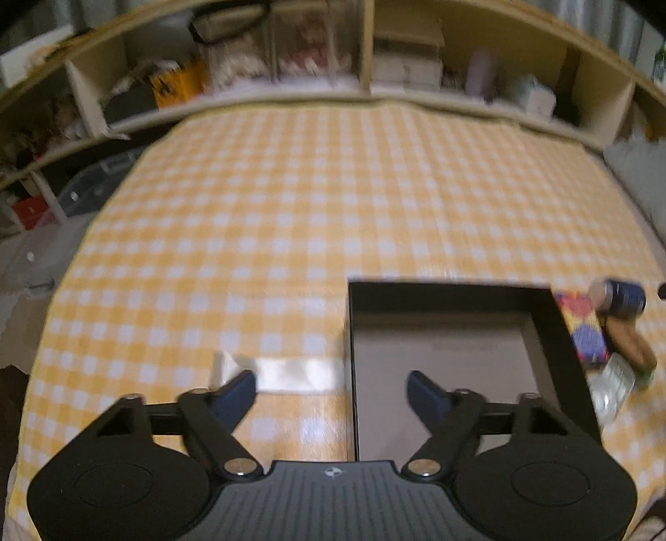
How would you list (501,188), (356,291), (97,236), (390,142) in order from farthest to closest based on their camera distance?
(390,142) > (501,188) > (97,236) > (356,291)

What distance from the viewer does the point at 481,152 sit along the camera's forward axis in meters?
0.47

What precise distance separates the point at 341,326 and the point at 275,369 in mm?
74

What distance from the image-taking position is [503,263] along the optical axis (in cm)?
34.3

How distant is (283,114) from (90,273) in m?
0.44

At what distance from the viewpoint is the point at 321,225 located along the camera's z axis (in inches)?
14.14

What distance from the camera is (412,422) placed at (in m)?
0.24

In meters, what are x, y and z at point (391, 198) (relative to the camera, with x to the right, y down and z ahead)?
(0.079, -0.138, 0.389)

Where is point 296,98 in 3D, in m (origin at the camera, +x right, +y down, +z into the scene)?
(-0.074, -0.433, 0.549)

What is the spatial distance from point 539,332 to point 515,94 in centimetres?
71.5

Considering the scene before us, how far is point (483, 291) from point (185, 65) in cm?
79.2

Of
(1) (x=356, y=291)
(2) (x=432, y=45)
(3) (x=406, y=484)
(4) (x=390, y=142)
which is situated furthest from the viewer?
(2) (x=432, y=45)

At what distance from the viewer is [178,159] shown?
43.5 cm

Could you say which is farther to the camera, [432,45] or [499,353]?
[432,45]

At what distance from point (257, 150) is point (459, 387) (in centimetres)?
43.7

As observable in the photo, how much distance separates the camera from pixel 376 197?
38.9cm

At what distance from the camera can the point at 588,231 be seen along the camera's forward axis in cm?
37.3

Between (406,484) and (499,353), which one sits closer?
(406,484)

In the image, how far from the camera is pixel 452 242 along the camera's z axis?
0.35 metres

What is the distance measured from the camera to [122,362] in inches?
10.06

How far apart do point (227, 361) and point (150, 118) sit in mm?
667

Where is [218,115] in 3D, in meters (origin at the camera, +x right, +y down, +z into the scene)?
(-0.230, -0.381, 0.518)
